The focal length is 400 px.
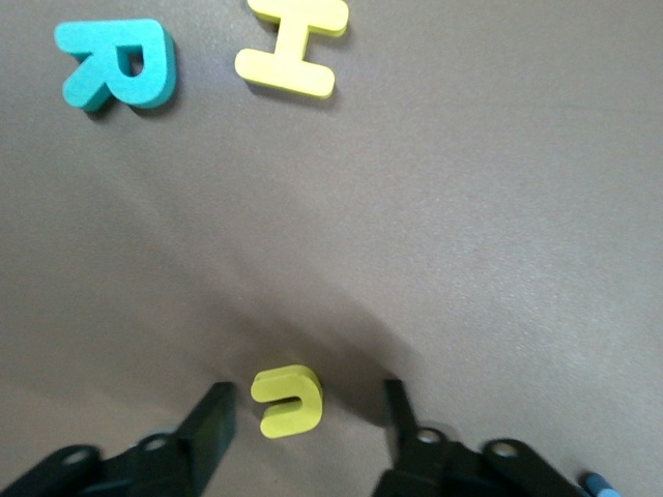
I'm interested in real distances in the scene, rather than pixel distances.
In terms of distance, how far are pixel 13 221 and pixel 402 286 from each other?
139mm

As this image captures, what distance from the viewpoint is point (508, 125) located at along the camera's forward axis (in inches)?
5.43

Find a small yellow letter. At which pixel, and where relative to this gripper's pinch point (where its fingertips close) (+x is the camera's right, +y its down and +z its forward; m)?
(310,400), offset (0.002, -0.006, -0.020)

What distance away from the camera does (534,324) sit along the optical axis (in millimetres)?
149

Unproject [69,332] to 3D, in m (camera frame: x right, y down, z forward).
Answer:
(-0.097, 0.030, 0.146)

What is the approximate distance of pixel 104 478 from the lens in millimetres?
103

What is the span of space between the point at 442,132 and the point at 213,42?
8.2cm

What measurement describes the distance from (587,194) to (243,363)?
0.139 m

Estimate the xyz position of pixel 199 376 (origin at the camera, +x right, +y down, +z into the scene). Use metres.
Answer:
(-0.050, 0.047, 0.149)

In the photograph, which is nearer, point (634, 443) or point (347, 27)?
point (347, 27)

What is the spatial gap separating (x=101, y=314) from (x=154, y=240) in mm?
34

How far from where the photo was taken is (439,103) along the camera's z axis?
0.447 feet

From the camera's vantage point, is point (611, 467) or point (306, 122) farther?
point (611, 467)

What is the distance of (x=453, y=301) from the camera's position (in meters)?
0.147

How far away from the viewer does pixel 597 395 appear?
0.507 ft

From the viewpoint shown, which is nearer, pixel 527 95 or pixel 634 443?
pixel 527 95

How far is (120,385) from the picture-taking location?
0.149 m

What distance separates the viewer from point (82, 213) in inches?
5.48
